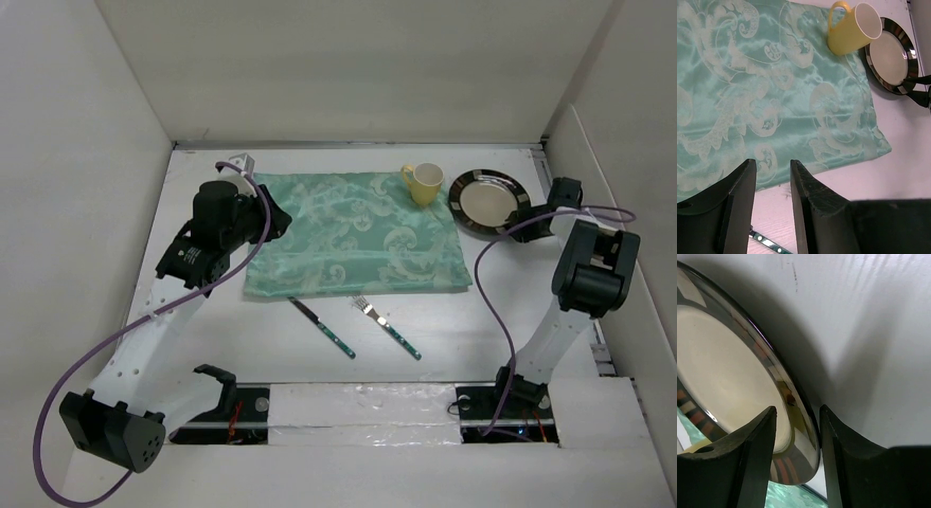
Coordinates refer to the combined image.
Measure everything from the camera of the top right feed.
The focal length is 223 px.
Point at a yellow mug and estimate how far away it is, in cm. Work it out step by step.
Position in the image: (855, 28)
Edge pixels: (827, 28), (881, 28)
Size in the image = 881 - 827 = 54 px
Physical size ~ 11.5 cm
Depth = focal length * physical size / size in the image = 223 * 11.5 / 54 = 47.5 cm
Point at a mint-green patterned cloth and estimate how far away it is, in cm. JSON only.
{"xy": [740, 96], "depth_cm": 41.1}
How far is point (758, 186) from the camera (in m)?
0.405
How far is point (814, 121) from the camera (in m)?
0.482
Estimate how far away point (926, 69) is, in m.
0.752
